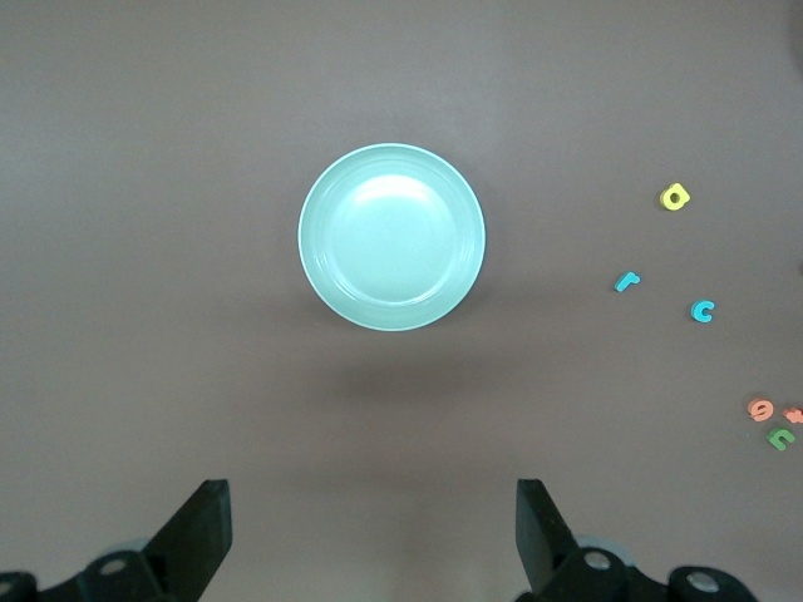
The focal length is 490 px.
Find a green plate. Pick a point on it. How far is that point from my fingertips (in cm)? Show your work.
Where the fingertips would meet: at (374, 490), depth ≈ 16.4 cm
Green plate: at (392, 228), depth ≈ 53.2 cm
Forward = object depth - fingertip depth = 53.2 - 16.4 = 36.8 cm
Right of the fingertips ≈ -0.4 cm
Down from the fingertips ≈ -14.7 cm
Distance = √(forward² + right² + down²) = √(36.8² + (-0.4)² + (-14.7)²) = 39.6 cm
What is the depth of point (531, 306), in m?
0.55
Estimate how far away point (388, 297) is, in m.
0.55
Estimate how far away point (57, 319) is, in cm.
56.3
